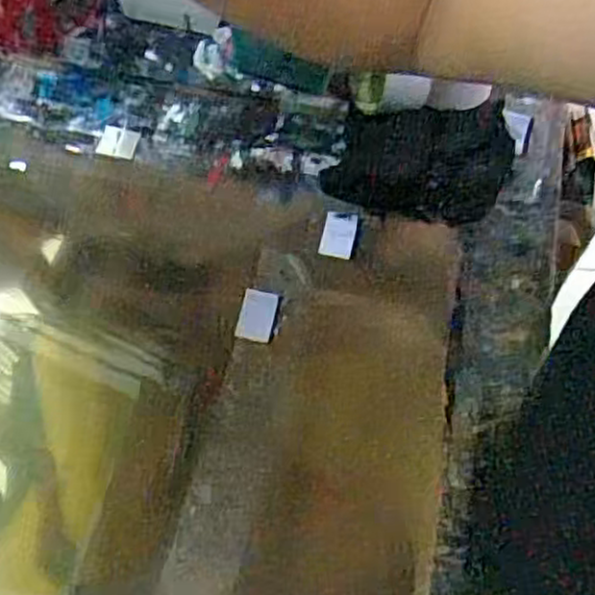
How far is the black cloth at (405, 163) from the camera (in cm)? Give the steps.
Edges: (319, 172), (514, 160)
Physical size ≈ 17.4 cm
Size in the image = √((514 - 319)² + (172 - 160)²) = 195 px
Focal length ≈ 730 px
Depth = focal length · physical size / size in the image = 730 · 17.4 / 195 = 65.1 cm
